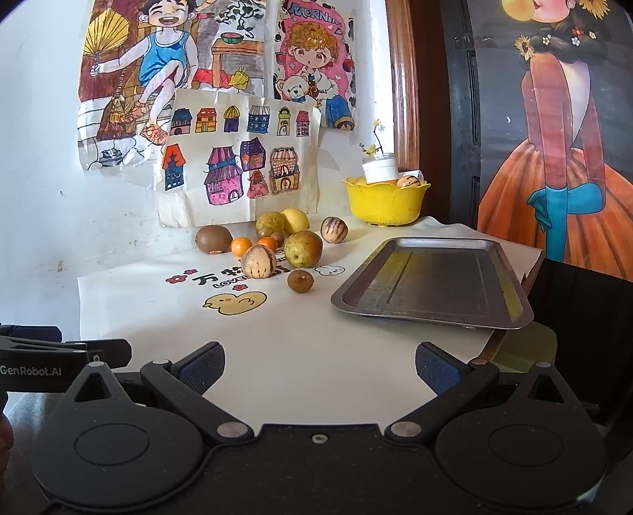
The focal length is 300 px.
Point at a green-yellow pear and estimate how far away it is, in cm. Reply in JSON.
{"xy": [302, 248], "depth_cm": 38.9}
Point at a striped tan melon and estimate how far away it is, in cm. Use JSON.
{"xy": [258, 261], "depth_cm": 36.4}
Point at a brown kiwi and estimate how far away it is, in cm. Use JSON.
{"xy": [213, 239], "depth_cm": 46.7}
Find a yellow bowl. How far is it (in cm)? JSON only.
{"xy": [385, 200], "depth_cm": 60.0}
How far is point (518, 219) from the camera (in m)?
0.729
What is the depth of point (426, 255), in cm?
44.7
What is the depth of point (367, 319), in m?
0.275
